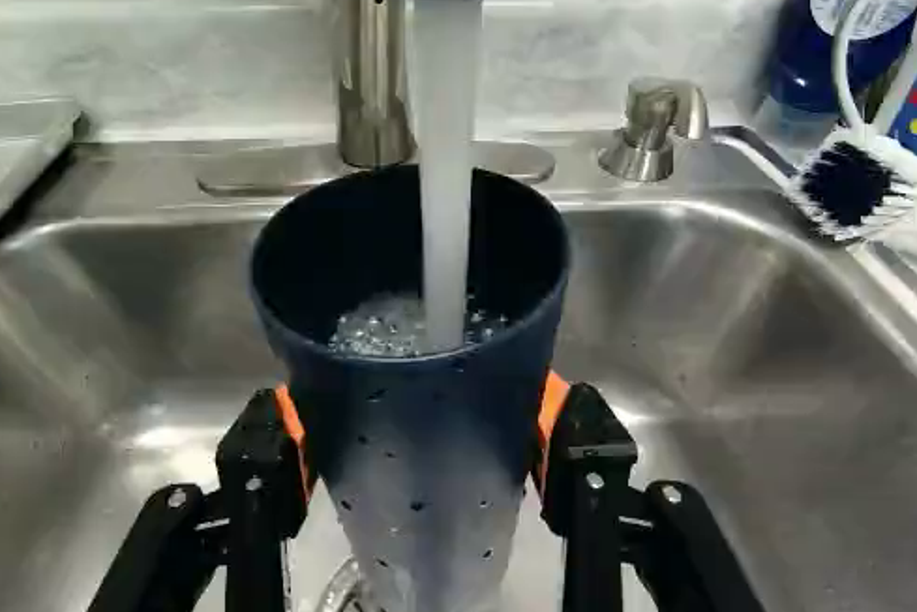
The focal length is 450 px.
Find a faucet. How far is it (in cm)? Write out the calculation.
Location: (662, 104)
Endpoints: (639, 182), (681, 81)
Size in pixels = sqrt((681 - 639)^2 + (182 - 81)^2) = 109 px
Real size: about 6.9 cm
Depth = focal length * real size / size in pixels = 450 * 6.9 / 109 = 28.5 cm
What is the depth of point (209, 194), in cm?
31.6
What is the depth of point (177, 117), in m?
0.369
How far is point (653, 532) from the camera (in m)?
0.113
